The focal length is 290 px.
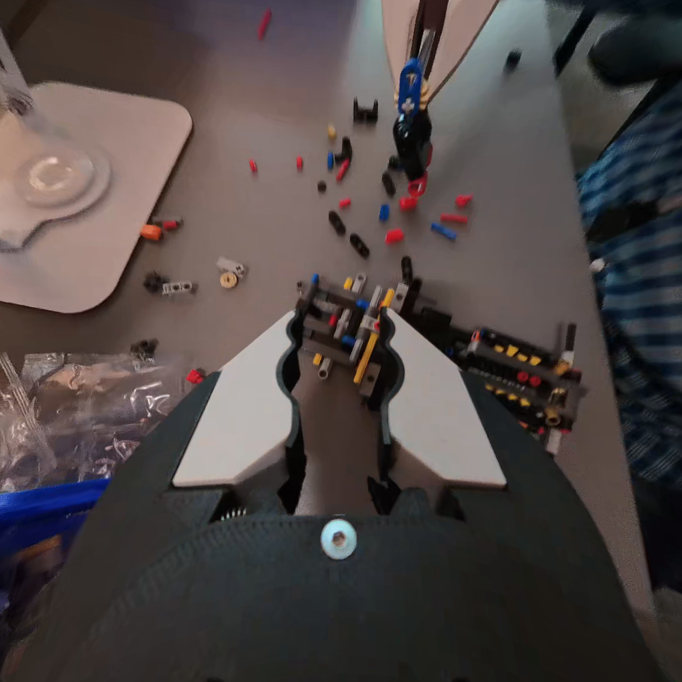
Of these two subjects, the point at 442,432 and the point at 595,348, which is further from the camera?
the point at 595,348

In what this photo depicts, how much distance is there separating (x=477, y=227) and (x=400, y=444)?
0.814 feet

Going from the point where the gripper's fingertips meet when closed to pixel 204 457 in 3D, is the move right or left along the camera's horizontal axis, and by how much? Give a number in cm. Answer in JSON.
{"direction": "left", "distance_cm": 3.2}

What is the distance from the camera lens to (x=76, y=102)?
0.276m

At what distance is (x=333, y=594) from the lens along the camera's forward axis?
4.3 centimetres

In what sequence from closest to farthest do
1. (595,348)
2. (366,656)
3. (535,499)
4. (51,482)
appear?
1. (366,656)
2. (535,499)
3. (51,482)
4. (595,348)

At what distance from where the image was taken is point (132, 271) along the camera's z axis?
23.0 cm

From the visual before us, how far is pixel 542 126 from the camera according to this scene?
294 mm

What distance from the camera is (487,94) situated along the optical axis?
0.306 m

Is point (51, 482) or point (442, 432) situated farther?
point (51, 482)

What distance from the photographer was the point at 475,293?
23.6 centimetres

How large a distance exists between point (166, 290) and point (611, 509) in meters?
0.350

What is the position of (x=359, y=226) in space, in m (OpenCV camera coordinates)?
(0.016, -0.100, 0.251)

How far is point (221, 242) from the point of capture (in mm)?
241

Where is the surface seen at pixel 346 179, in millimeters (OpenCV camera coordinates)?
(5, -150, 266)

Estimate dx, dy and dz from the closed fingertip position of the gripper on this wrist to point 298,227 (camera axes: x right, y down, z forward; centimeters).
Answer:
(-3.7, -8.3, 9.7)

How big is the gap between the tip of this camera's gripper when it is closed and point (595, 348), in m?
0.214

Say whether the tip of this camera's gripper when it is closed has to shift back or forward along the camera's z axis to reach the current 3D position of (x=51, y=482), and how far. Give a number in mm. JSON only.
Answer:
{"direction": "forward", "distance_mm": 28}

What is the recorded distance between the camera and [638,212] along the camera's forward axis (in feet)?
0.702

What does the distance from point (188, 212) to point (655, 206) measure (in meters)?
0.361

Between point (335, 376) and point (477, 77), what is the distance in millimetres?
365

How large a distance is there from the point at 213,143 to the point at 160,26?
187mm

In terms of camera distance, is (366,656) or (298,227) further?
(298,227)

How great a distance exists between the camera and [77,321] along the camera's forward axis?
0.707 ft

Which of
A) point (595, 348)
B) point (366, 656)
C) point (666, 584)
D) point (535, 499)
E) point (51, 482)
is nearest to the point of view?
point (366, 656)

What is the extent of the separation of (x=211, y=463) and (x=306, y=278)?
0.611 feet

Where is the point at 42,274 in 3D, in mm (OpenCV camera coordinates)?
(-232, -51, 222)
